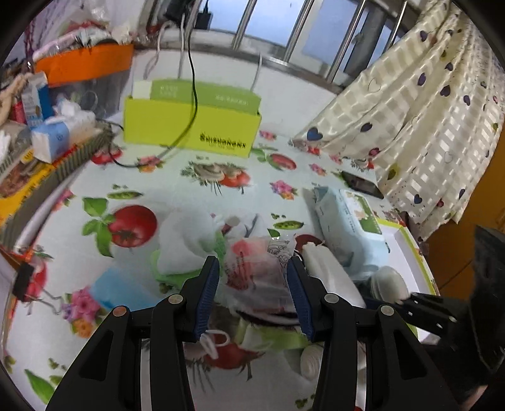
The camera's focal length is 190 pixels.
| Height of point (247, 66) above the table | 0.18 meters |
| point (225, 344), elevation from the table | 0.00 meters |
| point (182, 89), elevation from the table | 0.12 meters |
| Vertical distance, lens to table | 0.19 meters |
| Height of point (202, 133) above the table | 0.04 meters |
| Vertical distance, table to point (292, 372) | 0.00 meters |
